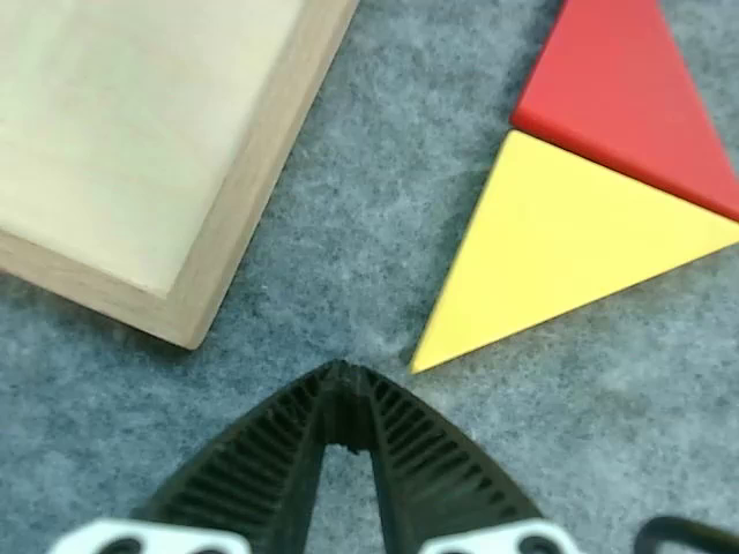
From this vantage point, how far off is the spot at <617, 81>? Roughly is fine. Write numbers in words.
Fourteen centimetres.
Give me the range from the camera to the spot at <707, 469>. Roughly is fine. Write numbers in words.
Thirteen centimetres.
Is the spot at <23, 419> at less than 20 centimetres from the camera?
Yes.
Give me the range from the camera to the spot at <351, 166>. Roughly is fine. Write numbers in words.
Fourteen centimetres.
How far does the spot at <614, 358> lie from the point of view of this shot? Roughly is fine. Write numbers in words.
Fourteen centimetres.
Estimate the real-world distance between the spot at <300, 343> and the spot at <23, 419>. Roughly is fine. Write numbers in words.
Seven centimetres.
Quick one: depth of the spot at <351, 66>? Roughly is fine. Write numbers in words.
Fifteen centimetres.
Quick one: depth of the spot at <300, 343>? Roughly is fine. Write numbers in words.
Fourteen centimetres.
